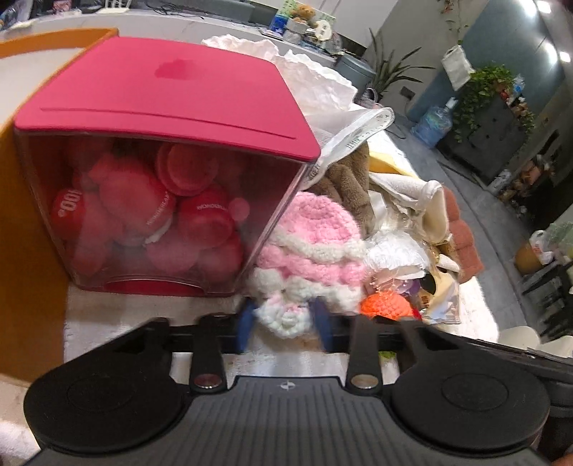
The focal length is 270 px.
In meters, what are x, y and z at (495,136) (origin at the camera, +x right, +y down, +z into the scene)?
(2.164, -1.085, 2.015)

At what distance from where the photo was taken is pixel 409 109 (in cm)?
204.4

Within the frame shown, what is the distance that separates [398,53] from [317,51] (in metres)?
0.73

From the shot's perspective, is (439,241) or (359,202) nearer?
(359,202)

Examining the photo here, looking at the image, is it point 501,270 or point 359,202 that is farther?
point 501,270

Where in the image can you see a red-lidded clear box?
(161, 97)

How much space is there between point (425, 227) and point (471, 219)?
177.5 centimetres

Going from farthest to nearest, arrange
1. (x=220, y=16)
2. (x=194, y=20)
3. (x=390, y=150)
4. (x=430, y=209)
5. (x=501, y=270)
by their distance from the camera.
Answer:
(x=501, y=270)
(x=220, y=16)
(x=194, y=20)
(x=390, y=150)
(x=430, y=209)

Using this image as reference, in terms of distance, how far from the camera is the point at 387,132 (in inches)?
69.64

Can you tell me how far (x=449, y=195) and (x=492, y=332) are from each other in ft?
0.73

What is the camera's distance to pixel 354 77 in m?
1.31

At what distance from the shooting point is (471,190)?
2039mm

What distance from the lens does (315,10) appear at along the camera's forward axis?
1.22 metres

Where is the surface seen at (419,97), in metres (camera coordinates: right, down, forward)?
(1.169, -1.267, 1.928)

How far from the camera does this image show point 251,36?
3.813ft

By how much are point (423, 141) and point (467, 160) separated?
0.70m

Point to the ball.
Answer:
(385,307)

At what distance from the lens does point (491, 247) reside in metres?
1.52

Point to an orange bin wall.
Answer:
(29, 215)

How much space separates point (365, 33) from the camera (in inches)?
55.39
